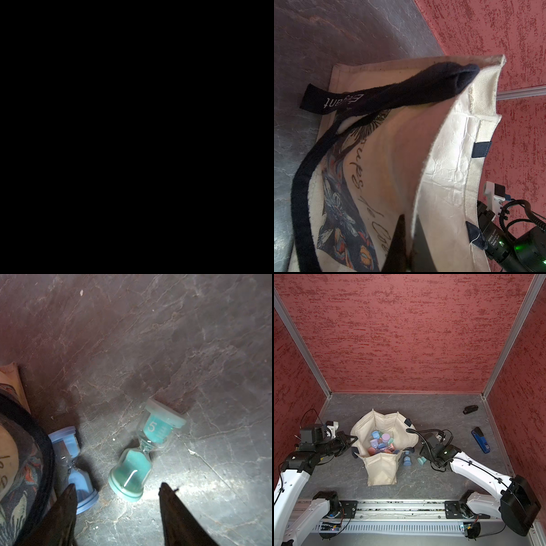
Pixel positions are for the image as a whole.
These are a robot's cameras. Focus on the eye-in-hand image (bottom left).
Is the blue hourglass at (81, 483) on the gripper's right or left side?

Left for the blue hourglass at (81, 483).

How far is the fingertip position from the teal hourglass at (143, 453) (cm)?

8.5 cm away.

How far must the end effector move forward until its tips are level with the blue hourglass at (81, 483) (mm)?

Around 76 mm forward.

